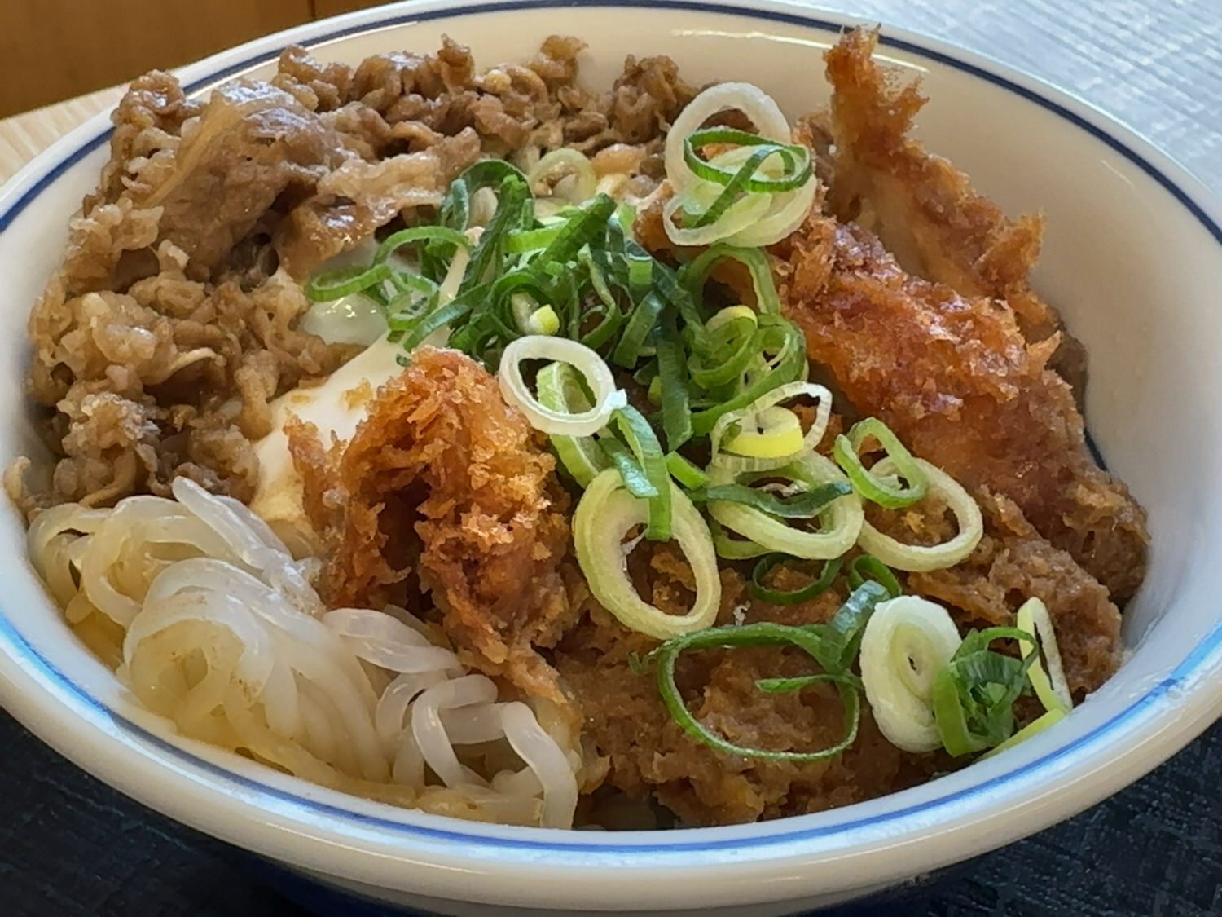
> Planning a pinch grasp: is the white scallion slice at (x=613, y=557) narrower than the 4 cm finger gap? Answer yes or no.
Yes
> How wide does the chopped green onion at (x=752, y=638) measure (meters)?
0.015
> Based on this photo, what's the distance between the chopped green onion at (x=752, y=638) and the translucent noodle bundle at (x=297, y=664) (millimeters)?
52
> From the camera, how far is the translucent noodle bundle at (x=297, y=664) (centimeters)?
21.1
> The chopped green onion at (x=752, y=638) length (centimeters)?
2.4
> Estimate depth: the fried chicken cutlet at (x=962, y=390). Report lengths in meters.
0.237
